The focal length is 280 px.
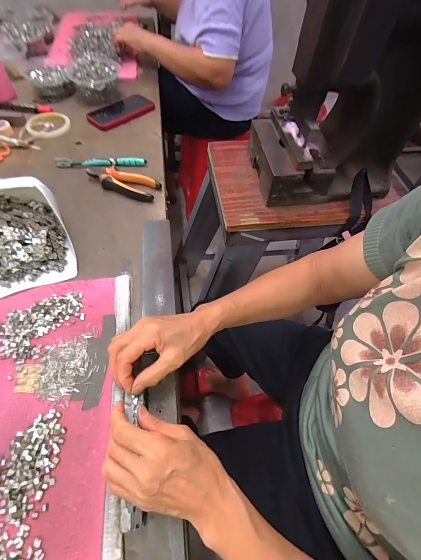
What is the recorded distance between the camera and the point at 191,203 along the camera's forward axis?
4.710ft

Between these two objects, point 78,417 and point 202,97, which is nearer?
point 78,417

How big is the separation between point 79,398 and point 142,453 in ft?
0.424

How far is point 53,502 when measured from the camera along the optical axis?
290 mm

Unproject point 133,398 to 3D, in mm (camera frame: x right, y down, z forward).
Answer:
(-90, 138, 326)

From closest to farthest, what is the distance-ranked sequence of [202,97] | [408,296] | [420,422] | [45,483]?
[420,422], [408,296], [45,483], [202,97]

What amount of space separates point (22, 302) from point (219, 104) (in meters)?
0.937

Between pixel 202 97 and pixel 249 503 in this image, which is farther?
pixel 202 97

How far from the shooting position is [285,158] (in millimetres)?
561

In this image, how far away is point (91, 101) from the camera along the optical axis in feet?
2.403

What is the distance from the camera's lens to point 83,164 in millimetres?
591

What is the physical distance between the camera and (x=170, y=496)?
10.10 inches

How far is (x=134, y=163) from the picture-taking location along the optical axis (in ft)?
1.983

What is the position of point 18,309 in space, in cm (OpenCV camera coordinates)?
(-27.3, 4.3, 40.1)

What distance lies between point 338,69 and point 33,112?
0.675 m

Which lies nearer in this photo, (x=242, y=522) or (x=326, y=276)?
(x=242, y=522)

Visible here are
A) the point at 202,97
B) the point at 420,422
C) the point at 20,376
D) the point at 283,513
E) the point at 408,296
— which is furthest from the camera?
the point at 202,97

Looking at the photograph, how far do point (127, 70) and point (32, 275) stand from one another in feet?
2.449

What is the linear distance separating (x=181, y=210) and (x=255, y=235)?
1.018m

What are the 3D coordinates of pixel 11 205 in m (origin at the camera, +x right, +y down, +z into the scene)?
(-0.320, -0.120, 0.453)

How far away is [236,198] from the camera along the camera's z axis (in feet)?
2.028

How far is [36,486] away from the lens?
293 mm

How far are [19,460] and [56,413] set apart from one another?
0.052 m
